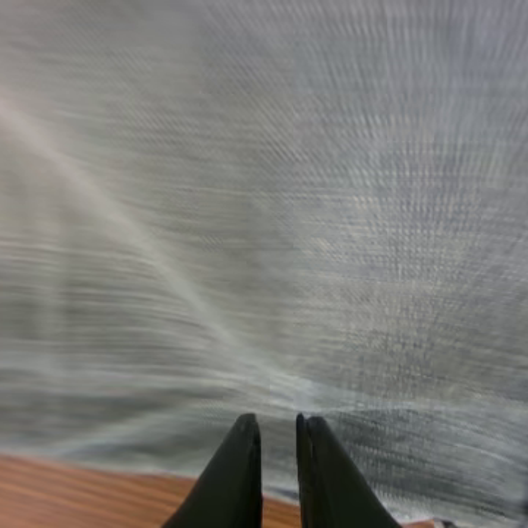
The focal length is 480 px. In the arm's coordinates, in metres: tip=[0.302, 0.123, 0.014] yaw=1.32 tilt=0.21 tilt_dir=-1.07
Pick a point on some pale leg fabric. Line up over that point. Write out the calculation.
Pale leg fabric: at (200, 211)
Going straight down, the gripper lands at: (304, 351)
Gap right in the picture ≈ -0.023 m
Gap up in the picture ≈ 0.034 m
Picture right, in the arm's axes = (cos(yaw), sin(yaw)) = (cos(1.32), sin(1.32)) = (0.248, 0.969)
Picture up, in the arm's axes = (-sin(yaw), cos(yaw)) = (-0.969, 0.248)
Move = gap right · picture right + gap up · picture up = -0.023 · (0.248, 0.969) + 0.034 · (-0.969, 0.248) = (-0.039, -0.014) m
New position = tip + move = (0.302, 0.123) + (-0.039, -0.014) = (0.263, 0.109) m
Length of the move = √((-0.039)² + (-0.014)²) = 0.041 m
Lined up already (within 0.02 m)? 0.041 ≥ 0.02, so no
